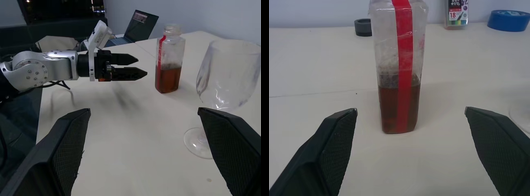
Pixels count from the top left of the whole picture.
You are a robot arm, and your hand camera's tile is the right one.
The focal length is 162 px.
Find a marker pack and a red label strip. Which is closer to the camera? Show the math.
Marker pack: pixel (457, 13), depth ≈ 49.7 cm
Red label strip: pixel (403, 45), depth ≈ 13.6 cm
Comparison: 13.6 < 49.7
Closer to the camera: red label strip
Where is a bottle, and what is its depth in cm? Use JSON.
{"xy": [398, 65], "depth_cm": 14.5}
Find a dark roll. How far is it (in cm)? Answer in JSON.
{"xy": [362, 28], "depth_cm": 43.3}
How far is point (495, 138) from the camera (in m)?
0.07
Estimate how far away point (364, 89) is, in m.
0.25
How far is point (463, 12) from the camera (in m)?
0.50
